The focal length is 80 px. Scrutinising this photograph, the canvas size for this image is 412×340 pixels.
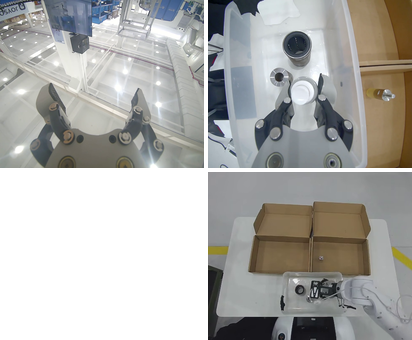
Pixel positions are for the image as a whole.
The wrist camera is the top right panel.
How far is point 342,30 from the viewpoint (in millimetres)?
118

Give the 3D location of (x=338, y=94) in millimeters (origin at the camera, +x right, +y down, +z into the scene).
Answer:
(67, 31, 163)

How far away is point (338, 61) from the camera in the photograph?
0.481 feet

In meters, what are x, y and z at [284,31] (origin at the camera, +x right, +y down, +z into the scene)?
(-0.060, -0.128, 0.197)

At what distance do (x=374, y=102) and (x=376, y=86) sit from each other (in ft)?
0.13

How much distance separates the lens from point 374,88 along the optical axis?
178mm

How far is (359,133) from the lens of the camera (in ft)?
0.34

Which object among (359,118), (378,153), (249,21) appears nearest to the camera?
(359,118)

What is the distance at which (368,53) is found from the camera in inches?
7.71

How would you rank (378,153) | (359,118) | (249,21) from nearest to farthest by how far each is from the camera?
1. (359,118)
2. (249,21)
3. (378,153)

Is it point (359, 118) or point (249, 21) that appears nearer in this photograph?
point (359, 118)

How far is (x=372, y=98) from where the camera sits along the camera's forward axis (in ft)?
0.63

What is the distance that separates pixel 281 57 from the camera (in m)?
0.20

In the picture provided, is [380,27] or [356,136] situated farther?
[380,27]

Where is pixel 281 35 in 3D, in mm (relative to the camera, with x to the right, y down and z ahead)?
(-72, -122, 205)

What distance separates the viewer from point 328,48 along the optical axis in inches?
7.56

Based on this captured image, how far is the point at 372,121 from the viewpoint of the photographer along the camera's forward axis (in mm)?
189

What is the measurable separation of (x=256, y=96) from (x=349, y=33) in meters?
0.24

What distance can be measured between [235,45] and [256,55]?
82 mm

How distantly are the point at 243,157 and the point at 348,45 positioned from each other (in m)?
0.23

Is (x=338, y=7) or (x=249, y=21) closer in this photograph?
(x=338, y=7)

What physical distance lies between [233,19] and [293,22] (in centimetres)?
11.2

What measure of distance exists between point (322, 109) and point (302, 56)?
91mm
